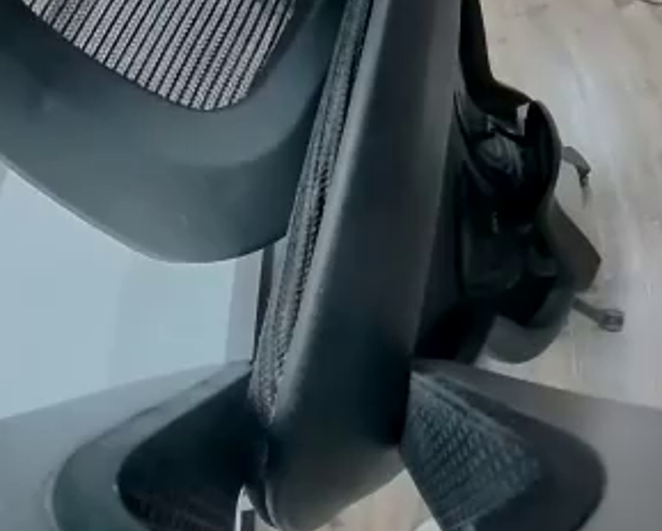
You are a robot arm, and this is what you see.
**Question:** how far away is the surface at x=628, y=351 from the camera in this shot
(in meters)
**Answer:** 0.712

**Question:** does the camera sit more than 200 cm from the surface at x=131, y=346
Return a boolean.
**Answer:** false

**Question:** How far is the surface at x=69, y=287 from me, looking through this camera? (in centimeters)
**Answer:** 111.0

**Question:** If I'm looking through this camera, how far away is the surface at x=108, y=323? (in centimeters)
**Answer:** 120.5

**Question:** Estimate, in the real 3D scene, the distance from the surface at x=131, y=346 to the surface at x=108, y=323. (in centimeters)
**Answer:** 22.1

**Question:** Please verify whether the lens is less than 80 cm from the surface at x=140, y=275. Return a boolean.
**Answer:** false

